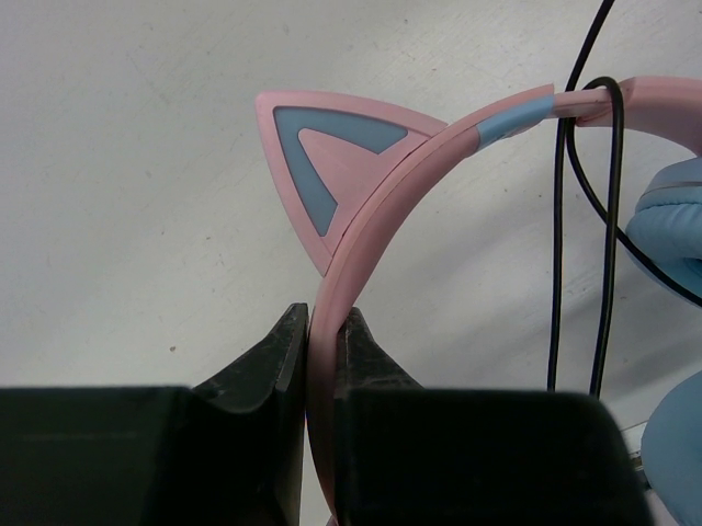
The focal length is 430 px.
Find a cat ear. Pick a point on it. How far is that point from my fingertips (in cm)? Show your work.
Where the fingertips would meet: pixel (327, 315), depth ≈ 14.9 cm
Cat ear: pixel (332, 147), depth ≈ 11.9 cm
Forward = object depth − fingertip depth = 11.9 − 14.9 = -3.0 cm
Right of the fingertips ≈ 0.3 cm
Down from the fingertips ≈ -5.0 cm
Total distance = √(forward² + right² + down²) = √((-3.0)² + 0.3² + (-5.0)²) = 5.8 cm
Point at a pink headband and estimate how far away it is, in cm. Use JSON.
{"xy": [347, 213], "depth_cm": 12.0}
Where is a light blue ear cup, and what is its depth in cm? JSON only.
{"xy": [671, 443], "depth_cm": 14.9}
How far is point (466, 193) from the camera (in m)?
0.28
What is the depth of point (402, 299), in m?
0.30
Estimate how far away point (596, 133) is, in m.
0.25
